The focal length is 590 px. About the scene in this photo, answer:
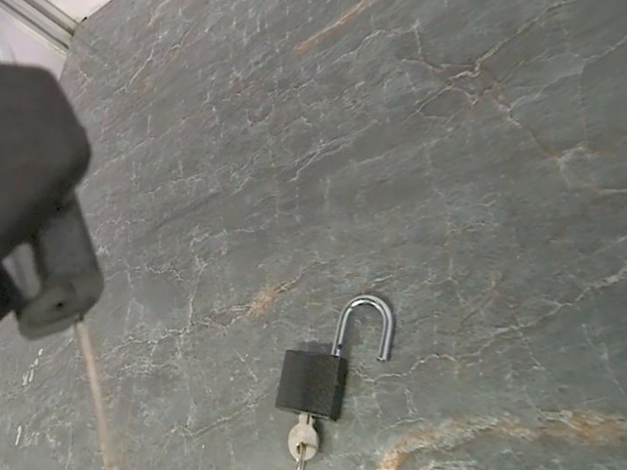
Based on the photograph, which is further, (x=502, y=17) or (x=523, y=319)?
(x=502, y=17)

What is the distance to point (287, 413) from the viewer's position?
0.314 m

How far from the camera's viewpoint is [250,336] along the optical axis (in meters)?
0.348

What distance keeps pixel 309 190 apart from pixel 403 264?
0.079 metres

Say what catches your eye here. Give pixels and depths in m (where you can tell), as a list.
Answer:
- open padlock [315,384]: 0.296 m
- thin silver key [107,437]
- held padlock [56,280]: 0.076 m

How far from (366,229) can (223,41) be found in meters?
0.235

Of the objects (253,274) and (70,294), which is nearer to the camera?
(70,294)

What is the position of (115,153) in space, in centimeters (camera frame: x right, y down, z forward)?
(-18.3, -7.2, 53.2)

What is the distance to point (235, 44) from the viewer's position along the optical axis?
47.2cm

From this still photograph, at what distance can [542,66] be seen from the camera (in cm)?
30.9

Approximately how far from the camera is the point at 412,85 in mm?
349

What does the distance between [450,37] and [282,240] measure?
0.132 m

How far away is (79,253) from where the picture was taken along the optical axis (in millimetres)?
77

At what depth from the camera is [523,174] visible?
11.54 inches

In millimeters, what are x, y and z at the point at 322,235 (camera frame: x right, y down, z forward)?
(2, 0, 347)

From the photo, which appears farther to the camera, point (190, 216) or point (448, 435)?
point (190, 216)

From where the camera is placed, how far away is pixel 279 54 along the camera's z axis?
430 mm

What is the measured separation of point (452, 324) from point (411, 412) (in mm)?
39
